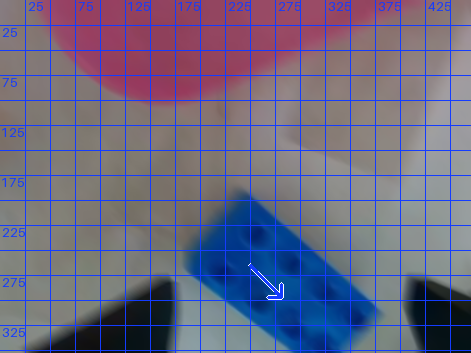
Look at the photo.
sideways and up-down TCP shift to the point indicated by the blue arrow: Left: 0.002 m; down: 0.011 m.
